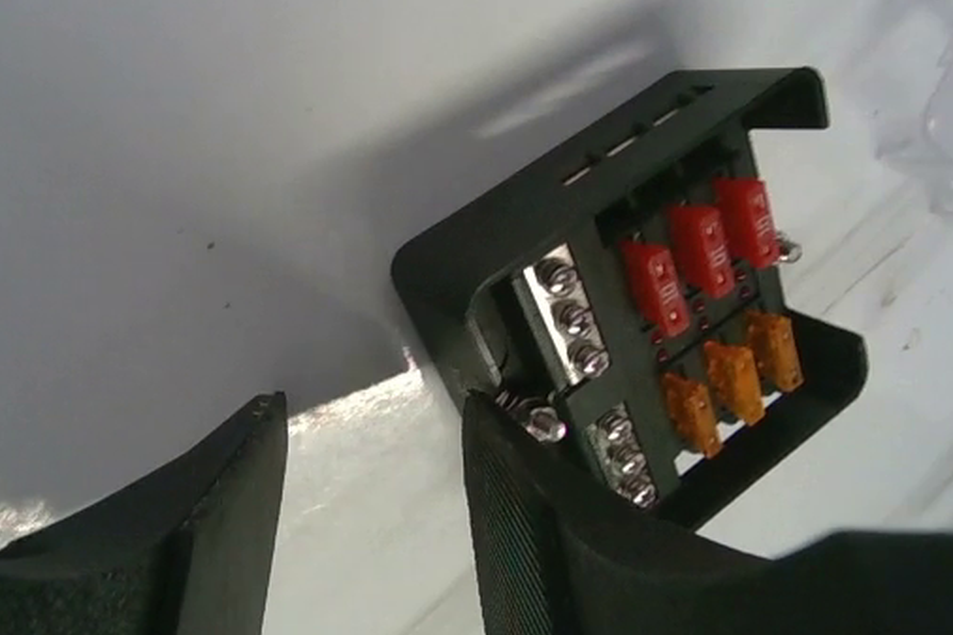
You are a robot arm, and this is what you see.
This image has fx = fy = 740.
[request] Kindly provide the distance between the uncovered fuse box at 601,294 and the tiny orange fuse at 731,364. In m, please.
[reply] 0.036 m
